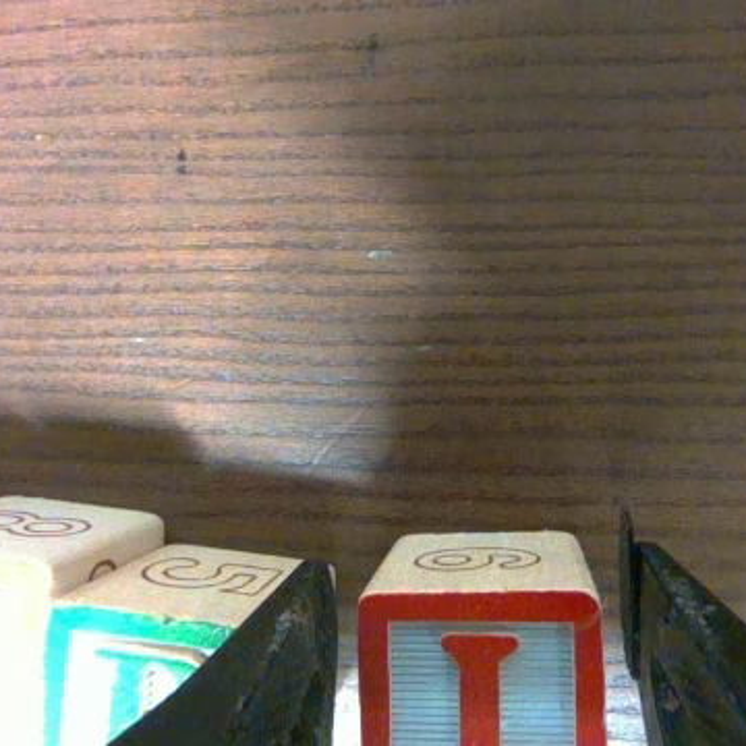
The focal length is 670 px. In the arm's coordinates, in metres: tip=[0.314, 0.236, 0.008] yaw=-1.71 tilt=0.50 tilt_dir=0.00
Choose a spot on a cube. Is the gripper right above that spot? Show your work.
Cube: pixel (481, 630)
Spot straight below the gripper: (466, 617)
Gap right in the picture ≈ 0.003 m
Gap up in the picture ≈ 0.002 m
Picture right, in the arm's axes = (cos(yaw), sin(yaw)) = (cos(-1.71), sin(-1.71)) = (-0.139, -0.990)
Picture up, in the arm's axes = (-sin(yaw), cos(yaw)) = (0.990, -0.139)
Move = gap right × picture right + gap up × picture up = 0.003 × (-0.139, -0.990) + 0.002 × (0.990, -0.139) = (0.002, -0.003) m
Target = tip + move = (0.314, 0.236) + (0.002, -0.003) = (0.316, 0.233) m
Distance to move = √(0.002² + (-0.003)²) = 0.004 m
Lined up (within 0.02 m)? 0.004 < 0.02, so yes
